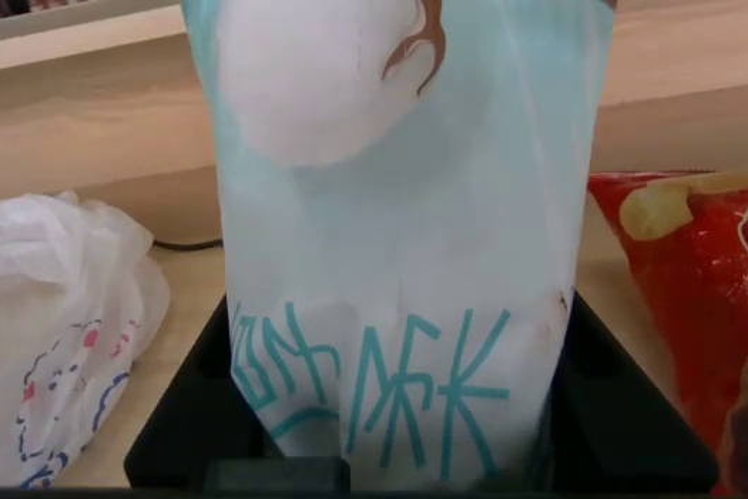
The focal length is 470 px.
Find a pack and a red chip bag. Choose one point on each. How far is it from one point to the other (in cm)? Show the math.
Pack: at (398, 243), depth ~ 6.8 cm
Red chip bag: at (725, 314), depth ~ 19.9 cm
Gap in the image plane ~ 15.4 cm
Depth gap = 19.9 - 6.8 = 13.1 cm
Total distance = sqrt(gap in the image plane**2 + depth gap**2) = sqrt(15.4**2 + 13.1**2) = 20.2 cm
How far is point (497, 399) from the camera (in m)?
0.072
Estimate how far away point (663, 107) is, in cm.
45.4
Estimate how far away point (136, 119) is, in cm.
48.0
